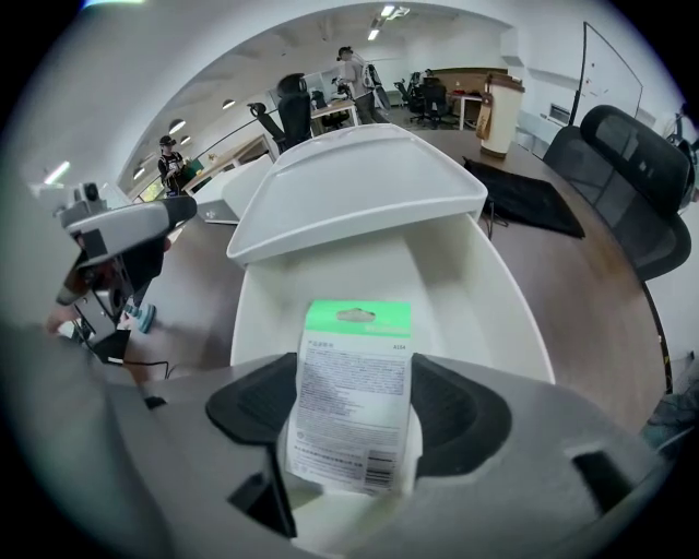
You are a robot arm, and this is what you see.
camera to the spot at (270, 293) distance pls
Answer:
0.13 m
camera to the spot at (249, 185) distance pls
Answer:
0.28 m
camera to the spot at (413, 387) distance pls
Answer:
0.08 m
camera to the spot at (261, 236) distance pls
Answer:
0.11 m
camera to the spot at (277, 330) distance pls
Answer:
0.13 m
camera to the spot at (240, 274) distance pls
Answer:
0.22 m
